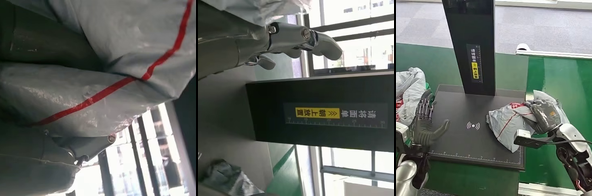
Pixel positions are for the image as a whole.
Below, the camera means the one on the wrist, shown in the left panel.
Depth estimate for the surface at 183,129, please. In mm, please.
About 250 millimeters.

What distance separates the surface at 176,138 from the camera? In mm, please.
Approximately 252 millimeters.

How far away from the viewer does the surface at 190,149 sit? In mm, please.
Estimated at 241 millimeters.

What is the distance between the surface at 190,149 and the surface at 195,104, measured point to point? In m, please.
The distance is about 0.065 meters.

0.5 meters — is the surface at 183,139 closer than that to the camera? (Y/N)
Y

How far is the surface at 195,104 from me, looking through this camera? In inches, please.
That's 10.1 inches.

